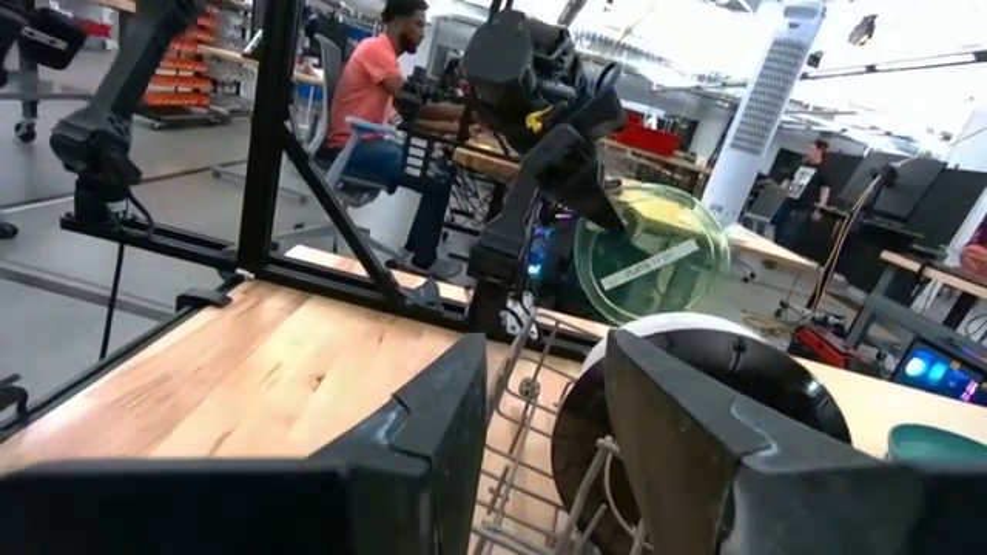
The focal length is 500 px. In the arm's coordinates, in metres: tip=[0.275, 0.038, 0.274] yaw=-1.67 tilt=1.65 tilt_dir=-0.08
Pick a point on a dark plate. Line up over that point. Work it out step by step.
Dark plate: pixel (742, 361)
Going straight down, the gripper lands: below the picture
Offset right in the picture: about 0.200 m
Offset up in the picture: about 0.239 m
Picture right, in the arm's axes = (cos(yaw), sin(yaw)) = (cos(-1.67), sin(-1.67)) = (-0.099, -0.995)
Picture up, in the arm's axes = (-sin(yaw), cos(yaw)) = (0.995, -0.099)
Move = offset right * picture right + offset up * picture up = 0.200 * (-0.099, -0.995) + 0.239 * (0.995, -0.099) = (0.218, -0.223) m
Goal = tip + move = (0.275, 0.038) + (0.218, -0.223) = (0.493, -0.185) m
Length of the move = sqrt(0.218^2 + (-0.223)^2) = 0.312 m
Already lined up (within 0.02 m)? 0.312 >= 0.02, so no
